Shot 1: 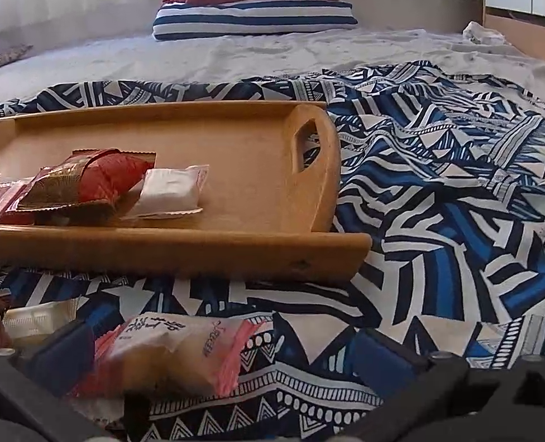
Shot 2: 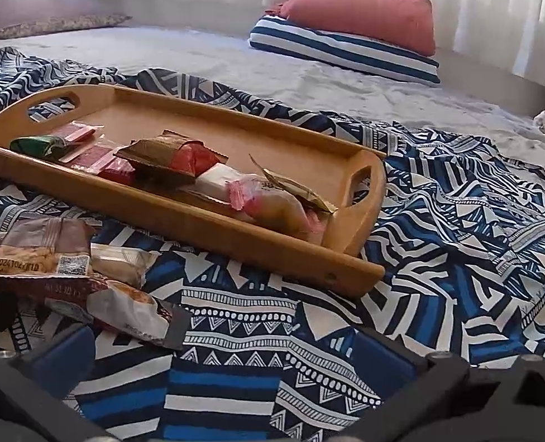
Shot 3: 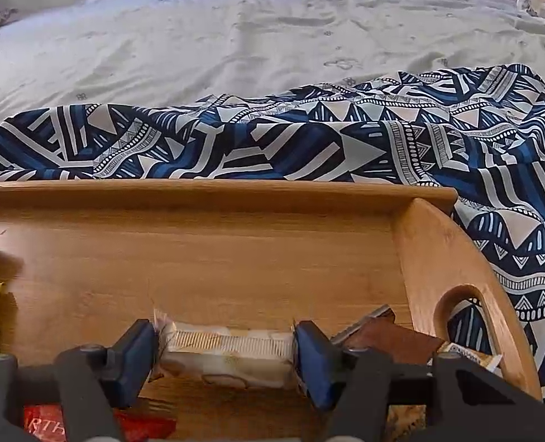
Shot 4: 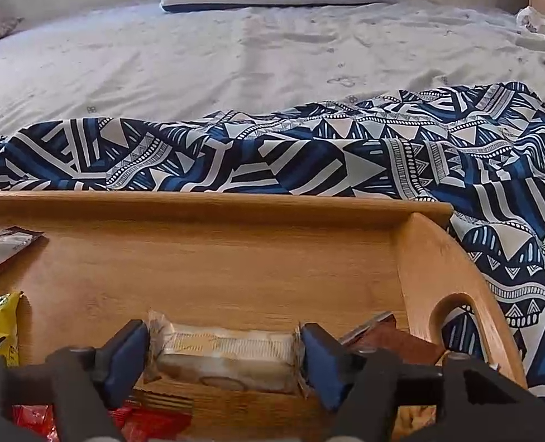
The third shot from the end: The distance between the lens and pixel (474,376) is 7.9 cm.
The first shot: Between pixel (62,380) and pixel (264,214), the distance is 16.4 cm.
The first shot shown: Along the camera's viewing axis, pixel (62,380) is 9.4 cm out.
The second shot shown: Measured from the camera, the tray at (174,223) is 26.5 cm away.
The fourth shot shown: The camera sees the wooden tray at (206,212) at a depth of 25.5 cm.
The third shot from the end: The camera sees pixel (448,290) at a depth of 26.8 cm.
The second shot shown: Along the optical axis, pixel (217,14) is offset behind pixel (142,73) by 104.9 cm.
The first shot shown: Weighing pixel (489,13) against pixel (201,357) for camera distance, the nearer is pixel (201,357).
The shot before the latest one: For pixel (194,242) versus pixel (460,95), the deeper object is pixel (460,95).
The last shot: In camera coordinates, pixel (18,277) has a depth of 21.9 cm.
